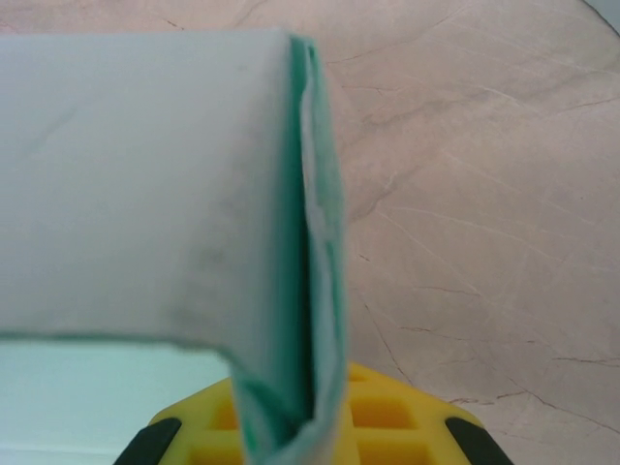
Measure how far the point at (530, 130) and the point at (520, 405) are from each other.
1. 0.20 m
2. 0.03 m
3. 0.11 m
4. 0.06 m
3. 0.11 m
For my depth test, please say which of the point at (277, 392) and the point at (535, 40) is the farther object.
1. the point at (535, 40)
2. the point at (277, 392)
1. the point at (535, 40)
What's the z-distance of the point at (438, 294) from the camera?
1. 0.15 m
2. 0.07 m
1. 0.15 m
Now find how far the point at (277, 392) is from the point at (412, 260).
1. 0.05 m
2. 0.10 m
2. 0.10 m
Need depth of the point at (498, 343) from the camera.
1. 0.24 m
2. 0.14 m
3. 0.08 m
2. 0.14 m
